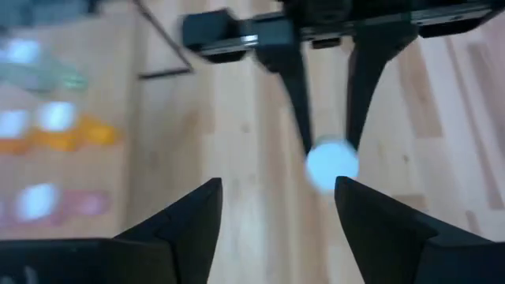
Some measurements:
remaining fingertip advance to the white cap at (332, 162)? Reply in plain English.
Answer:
For the fingertips to be even with the white cap at (332, 162), the arm must advance 6.1 centimeters.
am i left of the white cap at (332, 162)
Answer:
Yes.
